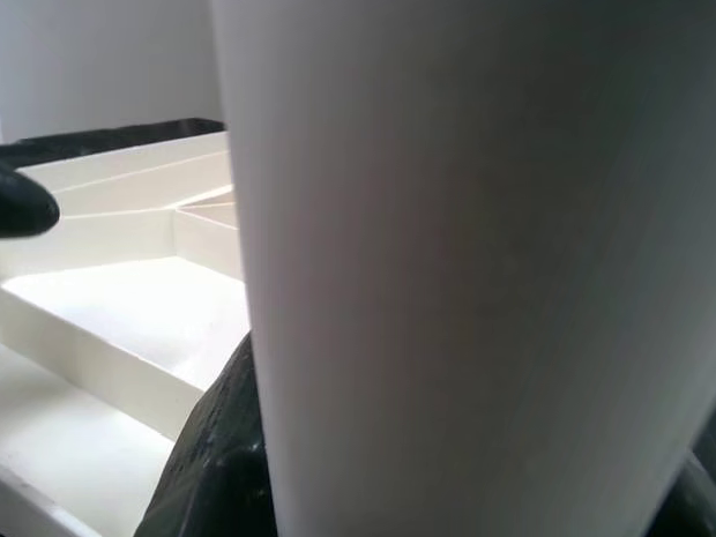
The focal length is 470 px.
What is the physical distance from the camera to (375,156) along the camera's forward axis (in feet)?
0.159

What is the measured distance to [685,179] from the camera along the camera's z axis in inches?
1.84

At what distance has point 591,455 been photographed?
61 mm

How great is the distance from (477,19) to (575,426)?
0.048m

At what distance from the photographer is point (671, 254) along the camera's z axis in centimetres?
5.0

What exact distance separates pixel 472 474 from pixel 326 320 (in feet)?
0.094

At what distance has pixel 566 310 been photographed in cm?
5.2

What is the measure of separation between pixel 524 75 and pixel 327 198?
2.3 centimetres

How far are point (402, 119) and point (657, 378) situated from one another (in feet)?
0.147

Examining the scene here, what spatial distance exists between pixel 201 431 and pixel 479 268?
0.146 ft

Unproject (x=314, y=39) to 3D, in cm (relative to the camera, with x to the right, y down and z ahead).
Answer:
(-0.4, -2.3, 4.7)

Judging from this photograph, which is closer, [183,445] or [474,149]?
[474,149]

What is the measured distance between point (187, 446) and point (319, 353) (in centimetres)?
2.5

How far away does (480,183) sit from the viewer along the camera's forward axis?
4.7cm

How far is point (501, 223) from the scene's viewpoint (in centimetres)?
4.8

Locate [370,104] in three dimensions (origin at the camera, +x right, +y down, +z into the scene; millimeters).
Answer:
(1, -17, 47)

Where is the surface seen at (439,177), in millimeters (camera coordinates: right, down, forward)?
(8, -9, 48)

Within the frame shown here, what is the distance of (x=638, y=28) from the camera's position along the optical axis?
41mm

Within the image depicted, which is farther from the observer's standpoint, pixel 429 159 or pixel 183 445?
pixel 183 445

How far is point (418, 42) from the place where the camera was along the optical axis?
0.044m
